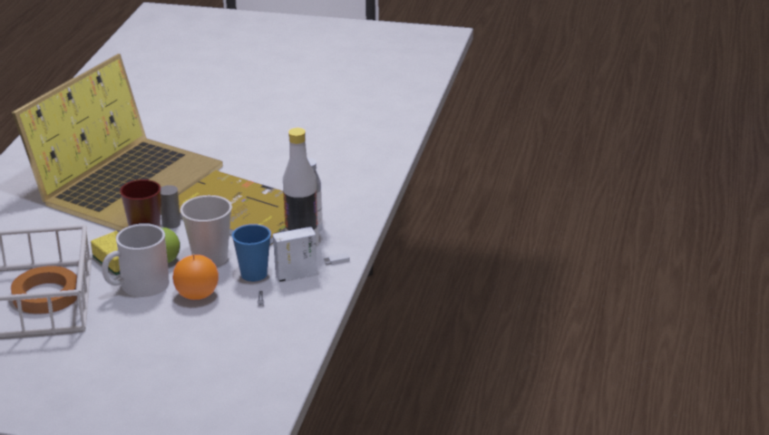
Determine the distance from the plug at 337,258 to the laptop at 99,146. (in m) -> 0.61
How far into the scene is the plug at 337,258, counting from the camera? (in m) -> 2.74
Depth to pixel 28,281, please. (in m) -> 2.68
